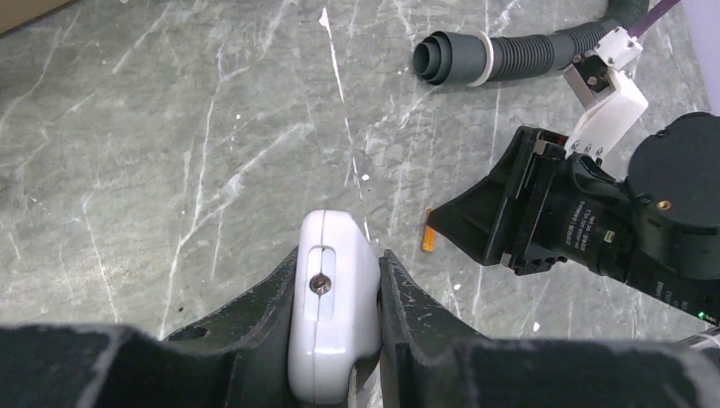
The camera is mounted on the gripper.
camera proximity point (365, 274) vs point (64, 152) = point (365, 274)
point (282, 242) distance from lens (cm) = 37.3
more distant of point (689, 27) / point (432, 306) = point (689, 27)
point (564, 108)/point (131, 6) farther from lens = point (564, 108)
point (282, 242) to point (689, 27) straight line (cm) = 75.0
